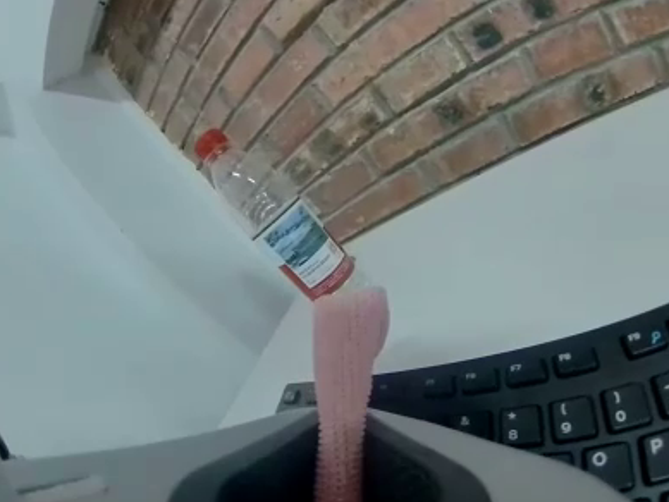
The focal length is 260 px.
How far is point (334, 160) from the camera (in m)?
0.38
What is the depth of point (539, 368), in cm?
8.5
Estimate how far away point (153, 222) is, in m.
0.40
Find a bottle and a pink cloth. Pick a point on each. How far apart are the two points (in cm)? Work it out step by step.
Bottle: at (279, 220), depth ≈ 22.4 cm
Pink cloth: at (351, 318), depth ≈ 9.5 cm
Offset in the image plane ≈ 9.2 cm
Depth offset = 22.4 - 9.5 = 12.9 cm
Straight-line distance = √(offset in the image plane² + depth offset²) = √(9.2² + 12.9²) = 15.8 cm
